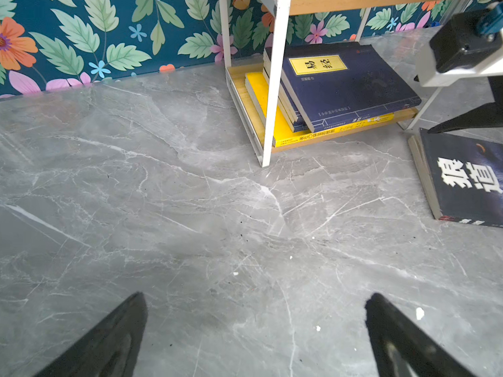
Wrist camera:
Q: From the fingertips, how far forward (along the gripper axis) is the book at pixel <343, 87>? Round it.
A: ~29 centimetres.
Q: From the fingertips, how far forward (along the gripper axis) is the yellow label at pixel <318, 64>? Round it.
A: ~32 centimetres.
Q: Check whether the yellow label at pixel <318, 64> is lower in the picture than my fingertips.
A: No.
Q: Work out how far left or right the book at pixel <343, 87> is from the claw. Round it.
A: Right: 12 centimetres.
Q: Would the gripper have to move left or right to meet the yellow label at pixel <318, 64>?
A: Right.
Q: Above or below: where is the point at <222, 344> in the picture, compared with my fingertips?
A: Below.
